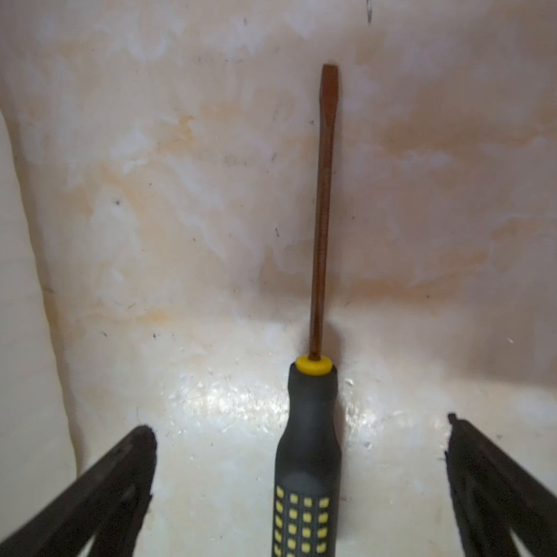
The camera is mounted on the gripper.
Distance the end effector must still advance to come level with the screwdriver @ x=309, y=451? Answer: Approx. 0.011 metres
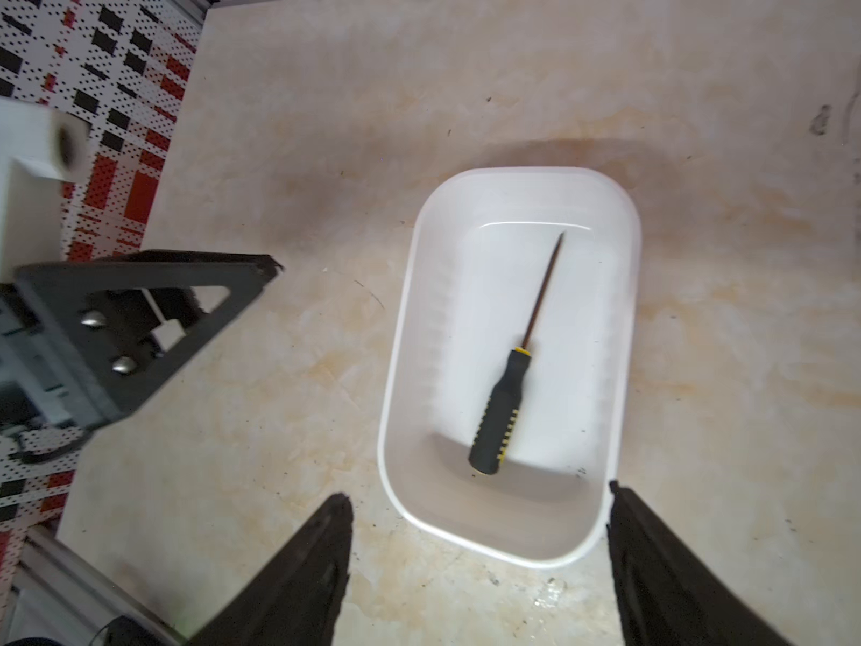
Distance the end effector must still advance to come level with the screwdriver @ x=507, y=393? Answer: Approx. 0.167 metres
